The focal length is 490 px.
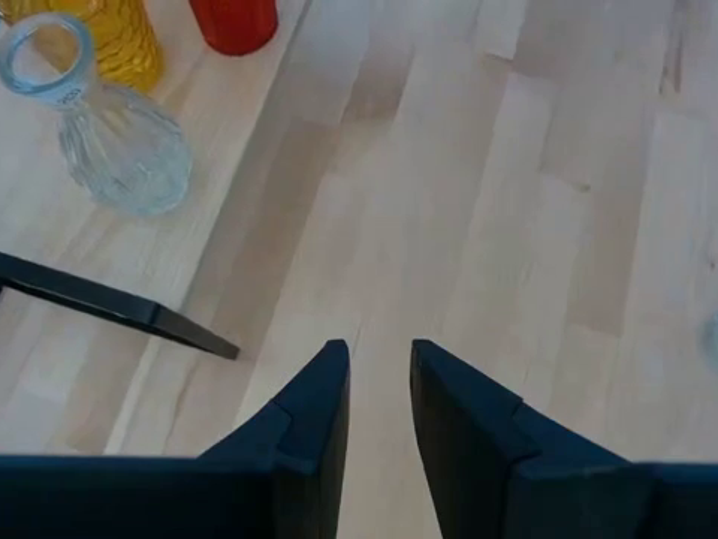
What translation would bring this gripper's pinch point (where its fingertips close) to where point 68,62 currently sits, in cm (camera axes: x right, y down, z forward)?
(-12.3, -10.5, 8.2)

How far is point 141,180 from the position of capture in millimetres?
235

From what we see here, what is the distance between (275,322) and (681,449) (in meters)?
0.34

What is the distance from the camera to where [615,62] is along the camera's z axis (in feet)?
1.60

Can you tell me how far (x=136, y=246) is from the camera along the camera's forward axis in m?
0.27

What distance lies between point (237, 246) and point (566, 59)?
1.210ft

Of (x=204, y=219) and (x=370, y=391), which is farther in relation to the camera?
(x=370, y=391)

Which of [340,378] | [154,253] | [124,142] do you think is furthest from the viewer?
[154,253]

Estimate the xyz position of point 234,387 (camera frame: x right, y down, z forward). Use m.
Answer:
(-0.103, 0.096, 0.391)

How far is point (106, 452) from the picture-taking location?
1.225 feet

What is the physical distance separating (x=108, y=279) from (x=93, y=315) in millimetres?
163

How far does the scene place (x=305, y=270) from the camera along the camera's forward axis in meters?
0.42

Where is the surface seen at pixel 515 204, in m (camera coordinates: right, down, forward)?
(0.139, -0.058, 0.442)

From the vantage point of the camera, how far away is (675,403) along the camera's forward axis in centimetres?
39.6

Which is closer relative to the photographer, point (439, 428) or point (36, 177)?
point (439, 428)

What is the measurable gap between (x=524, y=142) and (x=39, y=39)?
1.294 feet

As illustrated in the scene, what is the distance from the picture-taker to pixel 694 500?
1.44 inches

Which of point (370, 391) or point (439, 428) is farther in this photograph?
point (370, 391)

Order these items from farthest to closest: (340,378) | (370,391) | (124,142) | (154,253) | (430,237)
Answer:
(430,237) → (370,391) → (154,253) → (124,142) → (340,378)

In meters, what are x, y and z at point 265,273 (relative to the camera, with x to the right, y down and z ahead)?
(-0.082, 0.003, 0.419)

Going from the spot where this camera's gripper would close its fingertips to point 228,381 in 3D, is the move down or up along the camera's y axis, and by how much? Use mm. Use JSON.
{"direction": "down", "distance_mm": 72}

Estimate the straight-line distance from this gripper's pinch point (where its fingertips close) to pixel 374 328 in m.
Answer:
0.30

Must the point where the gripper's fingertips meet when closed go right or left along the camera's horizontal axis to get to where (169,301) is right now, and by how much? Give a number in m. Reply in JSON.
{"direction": "left", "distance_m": 0.108}

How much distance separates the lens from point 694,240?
1.429ft

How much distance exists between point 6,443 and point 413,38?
1.708 feet

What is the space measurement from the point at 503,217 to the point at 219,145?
10.28 inches

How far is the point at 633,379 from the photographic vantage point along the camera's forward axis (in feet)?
1.31
